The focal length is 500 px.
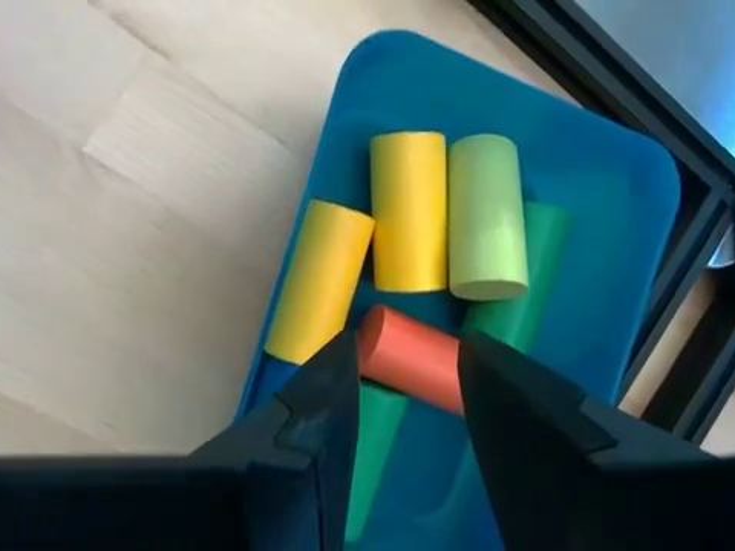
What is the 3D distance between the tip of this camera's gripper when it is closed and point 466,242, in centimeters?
8.9

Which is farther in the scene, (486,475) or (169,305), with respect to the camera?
(169,305)

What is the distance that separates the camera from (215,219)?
20.0 cm

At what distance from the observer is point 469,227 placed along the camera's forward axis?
7.44 inches

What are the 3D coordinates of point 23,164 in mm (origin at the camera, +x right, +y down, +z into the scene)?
(-127, -41, 179)

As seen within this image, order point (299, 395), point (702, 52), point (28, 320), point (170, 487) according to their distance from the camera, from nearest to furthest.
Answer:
point (170, 487), point (299, 395), point (28, 320), point (702, 52)

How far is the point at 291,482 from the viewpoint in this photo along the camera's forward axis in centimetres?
5.1

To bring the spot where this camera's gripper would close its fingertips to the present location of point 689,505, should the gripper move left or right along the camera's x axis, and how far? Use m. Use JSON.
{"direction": "right", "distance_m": 0.020}

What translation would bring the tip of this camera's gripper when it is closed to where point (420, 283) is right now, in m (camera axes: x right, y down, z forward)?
(0.013, -0.015, 0.084)

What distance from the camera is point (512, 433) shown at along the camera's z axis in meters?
0.078

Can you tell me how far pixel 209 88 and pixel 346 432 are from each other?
0.159 metres

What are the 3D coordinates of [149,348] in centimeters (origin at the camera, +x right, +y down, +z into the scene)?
(-8.8, 2.9, 19.8)

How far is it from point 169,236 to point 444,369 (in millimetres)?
122

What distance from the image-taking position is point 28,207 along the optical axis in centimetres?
18.1

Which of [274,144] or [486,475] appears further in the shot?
[274,144]

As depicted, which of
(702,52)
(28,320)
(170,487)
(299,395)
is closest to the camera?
(170,487)

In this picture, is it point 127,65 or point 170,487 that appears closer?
point 170,487

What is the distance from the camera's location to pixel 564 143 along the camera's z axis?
18.8 cm

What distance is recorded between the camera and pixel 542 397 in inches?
2.90

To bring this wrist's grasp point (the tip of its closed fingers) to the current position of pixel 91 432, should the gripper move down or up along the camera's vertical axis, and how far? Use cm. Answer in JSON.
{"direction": "down", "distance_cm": 4.5}

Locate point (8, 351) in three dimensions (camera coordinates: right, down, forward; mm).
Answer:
(-136, 29, 184)

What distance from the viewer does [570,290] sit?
8.04 inches

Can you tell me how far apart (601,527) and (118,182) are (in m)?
0.191

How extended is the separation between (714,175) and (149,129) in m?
0.259

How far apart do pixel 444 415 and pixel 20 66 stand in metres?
0.224

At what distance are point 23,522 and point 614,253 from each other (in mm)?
199

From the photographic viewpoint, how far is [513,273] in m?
0.183
